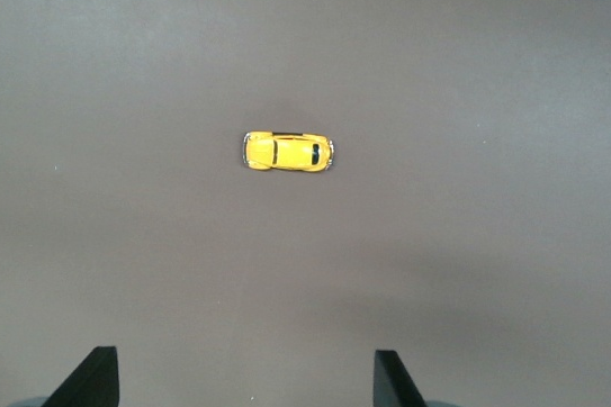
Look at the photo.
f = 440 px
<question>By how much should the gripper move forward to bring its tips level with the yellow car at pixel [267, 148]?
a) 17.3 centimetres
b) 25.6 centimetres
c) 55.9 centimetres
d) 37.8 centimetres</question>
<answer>d) 37.8 centimetres</answer>
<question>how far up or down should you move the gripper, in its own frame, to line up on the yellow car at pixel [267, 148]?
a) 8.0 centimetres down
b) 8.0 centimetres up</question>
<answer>b) 8.0 centimetres up</answer>
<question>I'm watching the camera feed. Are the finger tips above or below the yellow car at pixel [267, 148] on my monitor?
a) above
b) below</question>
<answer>b) below</answer>
